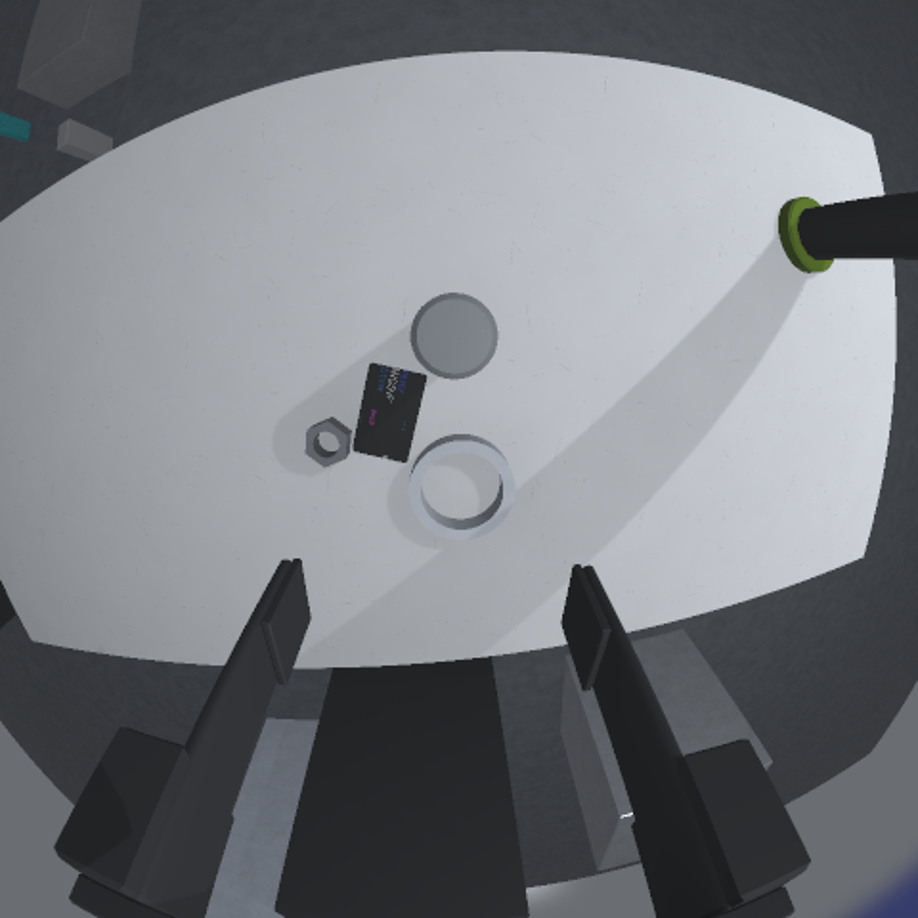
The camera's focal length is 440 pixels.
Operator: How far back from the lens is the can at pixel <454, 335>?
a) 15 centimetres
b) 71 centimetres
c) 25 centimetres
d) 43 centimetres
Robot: c
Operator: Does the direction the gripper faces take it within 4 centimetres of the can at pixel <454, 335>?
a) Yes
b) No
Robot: b
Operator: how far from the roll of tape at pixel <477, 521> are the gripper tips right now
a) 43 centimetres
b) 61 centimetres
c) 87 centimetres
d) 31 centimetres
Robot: d
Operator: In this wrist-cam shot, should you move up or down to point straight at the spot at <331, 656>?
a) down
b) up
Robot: a
